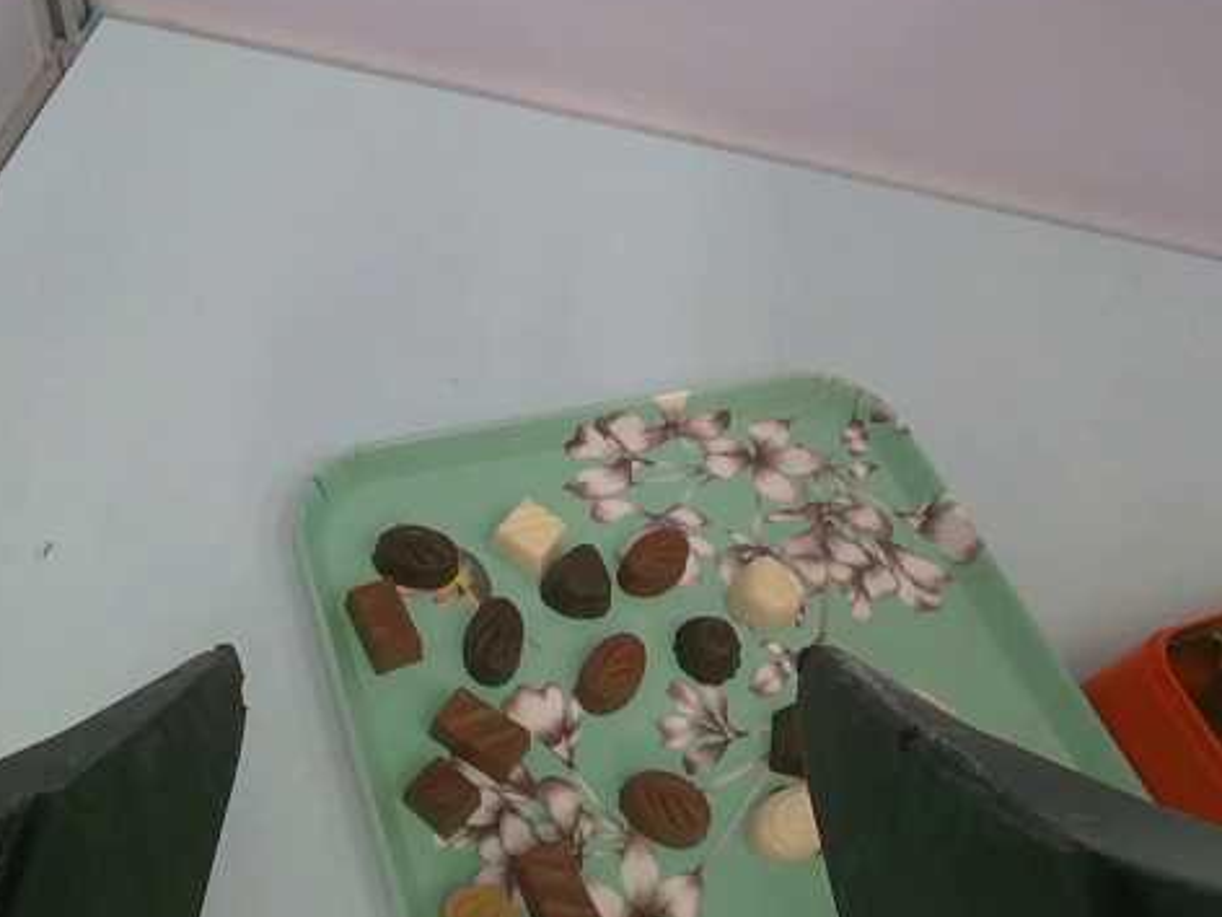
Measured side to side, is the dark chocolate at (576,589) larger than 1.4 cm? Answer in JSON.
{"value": true}
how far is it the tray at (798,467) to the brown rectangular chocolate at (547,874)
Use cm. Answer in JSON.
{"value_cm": 24.6}
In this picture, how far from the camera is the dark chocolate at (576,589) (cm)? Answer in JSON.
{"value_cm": 42.2}
